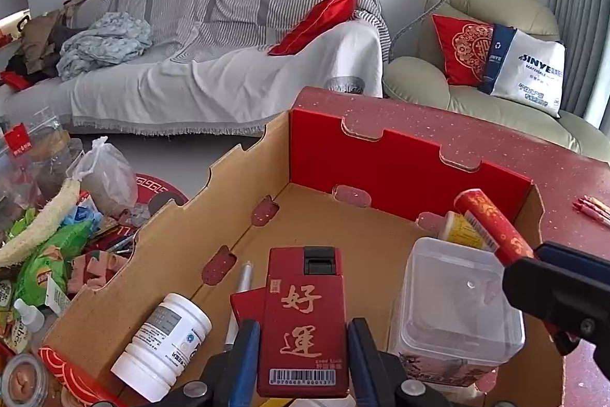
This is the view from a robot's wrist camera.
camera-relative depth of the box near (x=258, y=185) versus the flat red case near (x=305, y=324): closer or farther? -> farther
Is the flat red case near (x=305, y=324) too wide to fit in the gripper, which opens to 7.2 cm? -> No.
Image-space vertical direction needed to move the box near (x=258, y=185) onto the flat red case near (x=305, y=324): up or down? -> down
